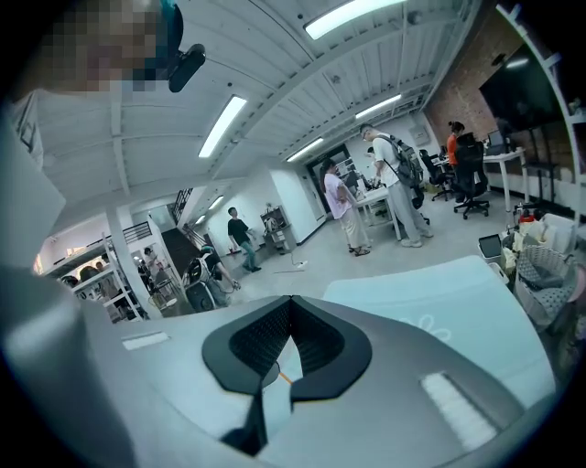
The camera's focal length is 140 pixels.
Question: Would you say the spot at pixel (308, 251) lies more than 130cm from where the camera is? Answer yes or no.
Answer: Yes

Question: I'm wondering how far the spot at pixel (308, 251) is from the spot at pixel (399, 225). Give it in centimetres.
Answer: About 198.4cm, straight-line.

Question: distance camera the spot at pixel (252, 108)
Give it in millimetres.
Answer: 1771mm, roughly.

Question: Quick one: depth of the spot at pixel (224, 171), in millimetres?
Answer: Maybe 3552mm.

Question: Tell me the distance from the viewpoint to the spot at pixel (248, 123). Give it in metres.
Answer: The camera is 2.034m from the spot at pixel (248, 123).

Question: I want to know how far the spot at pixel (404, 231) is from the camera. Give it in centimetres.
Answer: That's 194.5cm.

